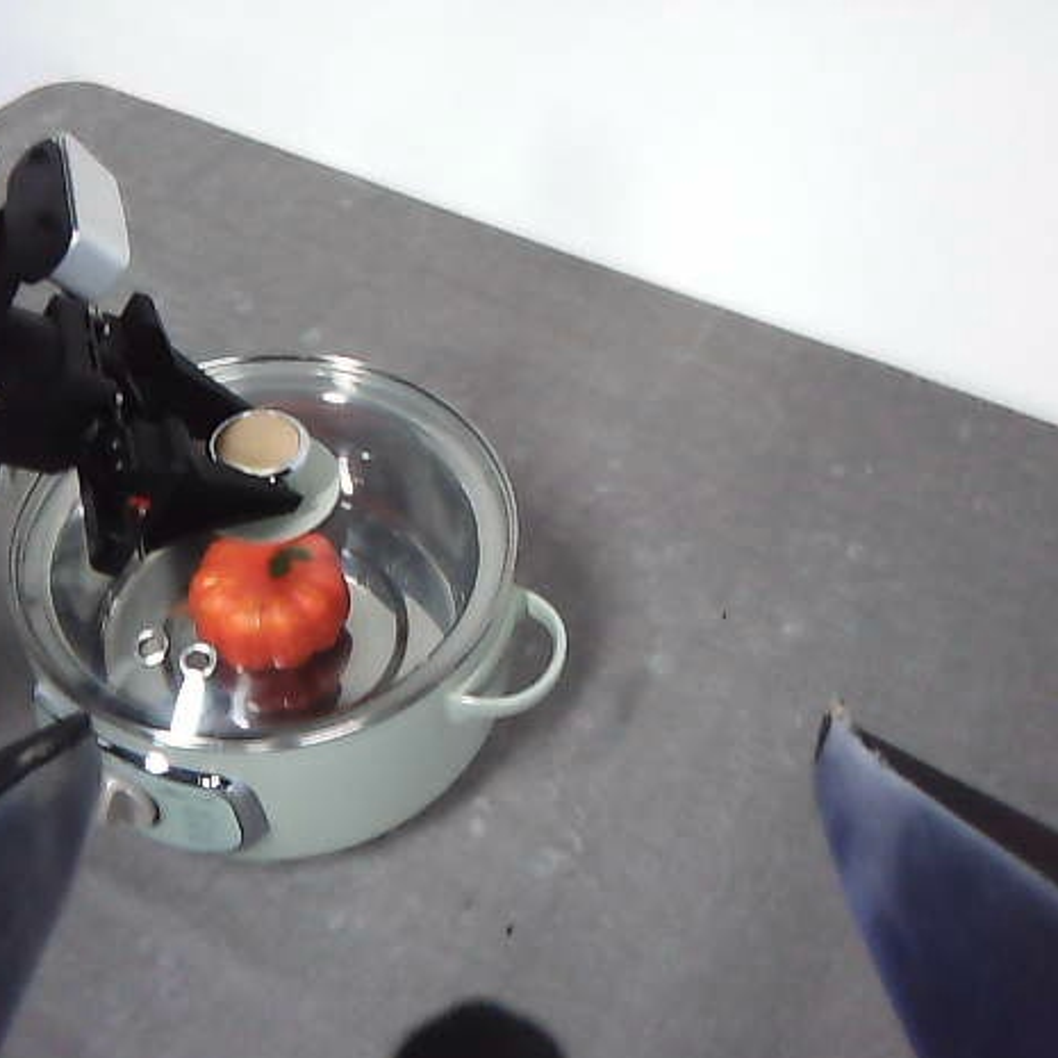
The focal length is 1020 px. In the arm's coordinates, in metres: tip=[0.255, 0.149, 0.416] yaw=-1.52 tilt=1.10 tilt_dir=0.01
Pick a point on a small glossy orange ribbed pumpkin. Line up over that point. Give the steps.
Small glossy orange ribbed pumpkin: at (271, 599)
Where the gripper would land: below the image
Gap right in the image ≈ -0.068 m
Gap up in the image ≈ 0.245 m
Image right, in the arm's axes = (cos(yaw), sin(yaw)) = (cos(-1.52), sin(-1.52)) = (0.051, -0.999)
Image up, in the arm's axes = (-sin(yaw), cos(yaw)) = (0.999, 0.051)
Move = gap right * image right + gap up * image up = -0.068 * (0.051, -0.999) + 0.245 * (0.999, 0.051) = (0.241, 0.080) m
New position = tip + move = (0.255, 0.149) + (0.241, 0.080) = (0.496, 0.229) m
Length of the move = sqrt(0.241^2 + 0.080^2) = 0.254 m
Lined up before the move (within 0.02 m)? 0.254 >= 0.02, so no
